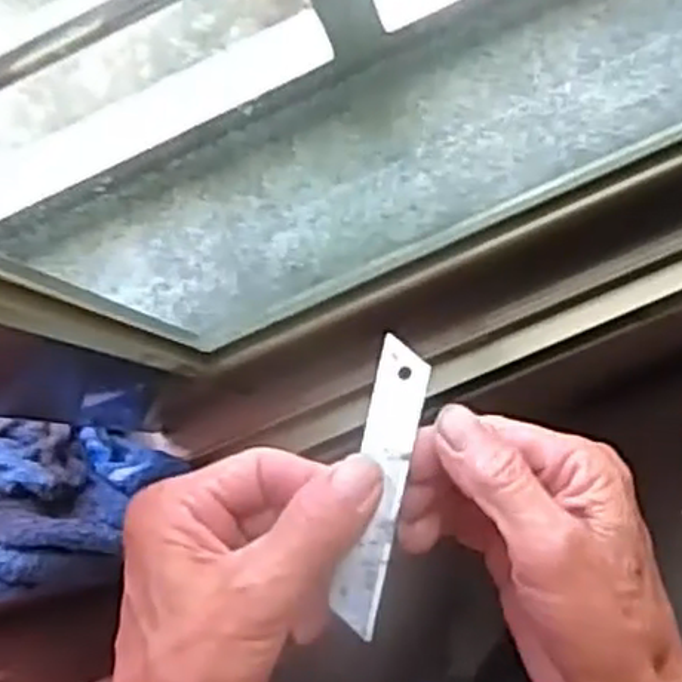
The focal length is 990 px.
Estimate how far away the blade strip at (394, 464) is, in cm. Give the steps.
Endpoints: (410, 348), (348, 628)
Real span ≈ 9.9 cm
Apparent span = √((410 − 348)² + (628 − 348)²) = 287 px
Distance = focal length × real span / apparent span = 990 × 9.9 / 287 = 34.1 cm
